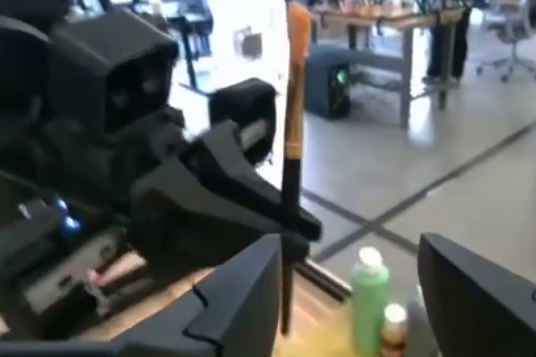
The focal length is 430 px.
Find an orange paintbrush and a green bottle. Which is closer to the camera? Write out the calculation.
Orange paintbrush: at (293, 120), depth ≈ 16.8 cm
Green bottle: at (369, 275), depth ≈ 54.8 cm
Compare the depths: 16.8 < 54.8
Closer to the camera: orange paintbrush
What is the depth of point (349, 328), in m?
0.63
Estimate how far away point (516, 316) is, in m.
0.06
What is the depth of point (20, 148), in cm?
22.8
